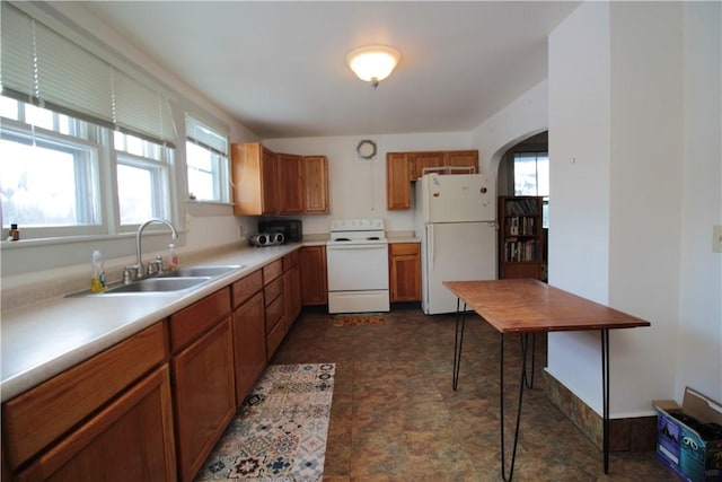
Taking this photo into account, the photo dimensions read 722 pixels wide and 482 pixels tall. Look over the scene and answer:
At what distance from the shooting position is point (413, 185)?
14.6ft

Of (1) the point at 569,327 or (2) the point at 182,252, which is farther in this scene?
(2) the point at 182,252

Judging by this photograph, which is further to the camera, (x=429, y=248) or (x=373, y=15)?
(x=429, y=248)

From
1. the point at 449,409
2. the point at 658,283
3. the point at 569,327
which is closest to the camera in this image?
the point at 569,327

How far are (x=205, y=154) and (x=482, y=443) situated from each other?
3145 millimetres

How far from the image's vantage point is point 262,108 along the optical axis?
326 centimetres

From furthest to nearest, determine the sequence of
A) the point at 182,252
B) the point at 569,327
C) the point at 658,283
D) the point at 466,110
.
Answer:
the point at 466,110
the point at 182,252
the point at 658,283
the point at 569,327

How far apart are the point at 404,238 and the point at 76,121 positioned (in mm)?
3417

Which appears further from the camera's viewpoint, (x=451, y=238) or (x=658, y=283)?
(x=451, y=238)

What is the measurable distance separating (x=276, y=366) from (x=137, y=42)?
8.03ft

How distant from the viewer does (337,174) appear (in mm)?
4512

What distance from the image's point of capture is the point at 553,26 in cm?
194

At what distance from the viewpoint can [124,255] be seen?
190cm

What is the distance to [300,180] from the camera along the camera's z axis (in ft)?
14.1

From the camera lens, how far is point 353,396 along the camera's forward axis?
218 centimetres

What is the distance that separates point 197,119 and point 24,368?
2543 millimetres

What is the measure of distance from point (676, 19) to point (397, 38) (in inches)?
54.2

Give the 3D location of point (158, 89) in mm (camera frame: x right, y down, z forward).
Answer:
(-1414, -1055, 2254)

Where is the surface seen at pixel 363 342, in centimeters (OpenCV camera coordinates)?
(3, 98, 311)

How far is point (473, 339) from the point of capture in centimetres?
314

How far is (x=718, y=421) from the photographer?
1.45 metres

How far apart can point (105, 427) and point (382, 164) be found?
4038 mm

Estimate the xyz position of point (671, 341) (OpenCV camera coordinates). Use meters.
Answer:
(1.56, 0.50, 1.62)
